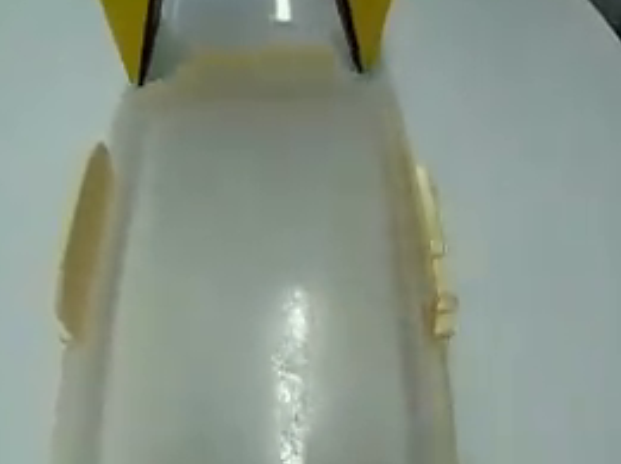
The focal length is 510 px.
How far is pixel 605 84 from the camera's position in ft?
0.76

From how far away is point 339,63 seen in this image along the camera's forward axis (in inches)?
8.65

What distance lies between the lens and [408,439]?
13.0 centimetres

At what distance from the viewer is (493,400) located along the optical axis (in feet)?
0.45

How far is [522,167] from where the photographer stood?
0.19 metres

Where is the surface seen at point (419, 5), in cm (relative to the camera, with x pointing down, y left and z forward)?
(-12.7, -6.0, 25.5)

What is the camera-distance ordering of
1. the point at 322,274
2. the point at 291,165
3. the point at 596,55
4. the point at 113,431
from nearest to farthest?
the point at 113,431, the point at 322,274, the point at 291,165, the point at 596,55

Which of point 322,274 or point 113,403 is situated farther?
point 322,274

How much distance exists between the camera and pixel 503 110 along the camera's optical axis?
0.21 m

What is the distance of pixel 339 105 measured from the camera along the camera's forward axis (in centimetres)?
20.2

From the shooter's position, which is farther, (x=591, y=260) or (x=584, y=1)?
(x=584, y=1)

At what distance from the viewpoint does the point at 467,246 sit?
0.17 meters

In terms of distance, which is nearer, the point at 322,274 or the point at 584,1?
the point at 322,274

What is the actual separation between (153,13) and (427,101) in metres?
0.12

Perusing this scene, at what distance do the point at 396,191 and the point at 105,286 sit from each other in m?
0.10

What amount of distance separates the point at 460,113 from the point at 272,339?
0.13 meters

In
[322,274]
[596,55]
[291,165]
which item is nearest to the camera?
[322,274]

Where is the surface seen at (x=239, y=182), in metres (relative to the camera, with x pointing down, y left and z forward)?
(-0.018, 0.025, 0.179)

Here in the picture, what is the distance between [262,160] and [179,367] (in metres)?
0.08

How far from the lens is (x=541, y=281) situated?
16.1 centimetres

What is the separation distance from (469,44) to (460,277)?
139 millimetres

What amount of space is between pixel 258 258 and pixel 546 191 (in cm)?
11.4

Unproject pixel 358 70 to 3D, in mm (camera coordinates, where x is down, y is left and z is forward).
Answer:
(-72, -21, 215)
